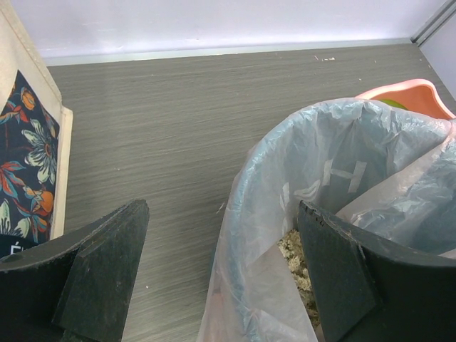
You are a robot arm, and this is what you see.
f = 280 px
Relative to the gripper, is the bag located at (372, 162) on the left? No.
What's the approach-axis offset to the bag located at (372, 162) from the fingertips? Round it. Around 9 centimeters.
